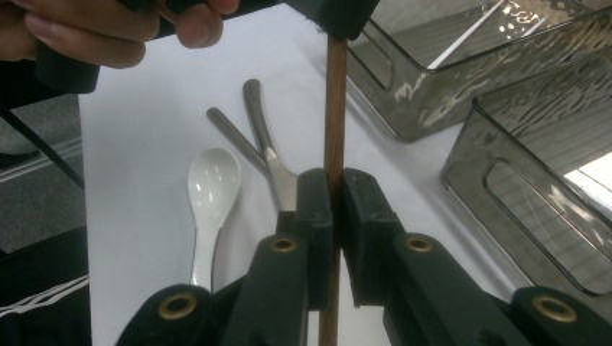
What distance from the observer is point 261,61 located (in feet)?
1.15

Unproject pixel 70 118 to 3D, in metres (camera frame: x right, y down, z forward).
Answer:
(-1.028, -0.242, 1.359)

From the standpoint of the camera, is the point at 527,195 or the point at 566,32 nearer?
the point at 527,195

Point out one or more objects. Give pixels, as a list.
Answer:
- chopstick (335,108)

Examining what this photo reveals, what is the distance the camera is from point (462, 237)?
0.22 m

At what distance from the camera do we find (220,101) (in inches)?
12.47

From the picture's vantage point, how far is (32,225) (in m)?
1.07

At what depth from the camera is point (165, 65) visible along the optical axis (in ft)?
1.18

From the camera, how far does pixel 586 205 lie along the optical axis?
14.5 centimetres

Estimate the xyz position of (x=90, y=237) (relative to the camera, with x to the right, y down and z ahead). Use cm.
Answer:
(-16.5, 4.9, 23.9)

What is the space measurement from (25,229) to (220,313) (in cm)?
138.3

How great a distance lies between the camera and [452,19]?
37.4 centimetres

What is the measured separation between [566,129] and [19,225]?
4.821 ft

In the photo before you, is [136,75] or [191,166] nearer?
[191,166]

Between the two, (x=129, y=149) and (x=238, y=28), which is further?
(x=238, y=28)

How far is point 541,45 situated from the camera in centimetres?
23.6

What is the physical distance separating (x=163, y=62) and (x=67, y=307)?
0.866ft

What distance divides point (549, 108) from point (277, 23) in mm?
304
